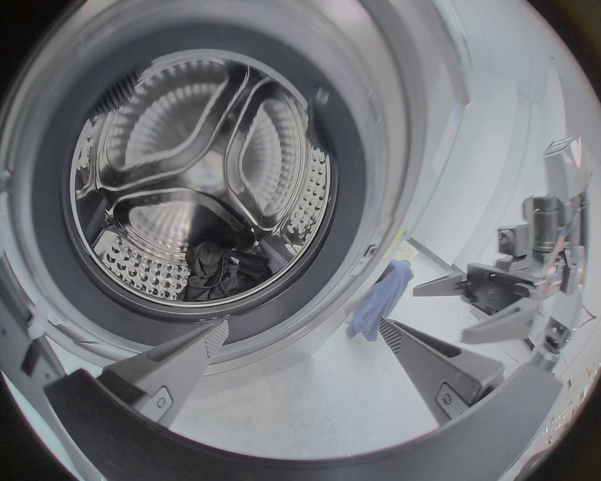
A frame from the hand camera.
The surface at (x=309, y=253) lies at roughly 24.7 centimetres from the camera.
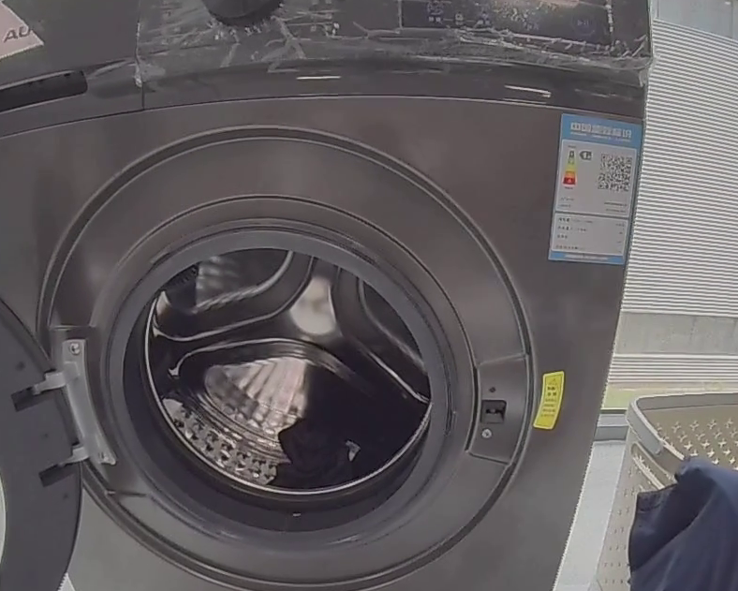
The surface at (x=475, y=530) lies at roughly 43.0 centimetres from the camera.
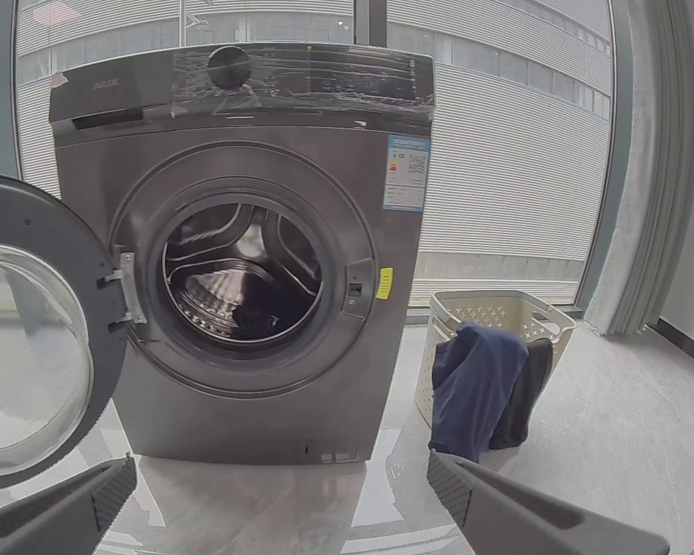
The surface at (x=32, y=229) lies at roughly 26.2 centimetres from the camera.
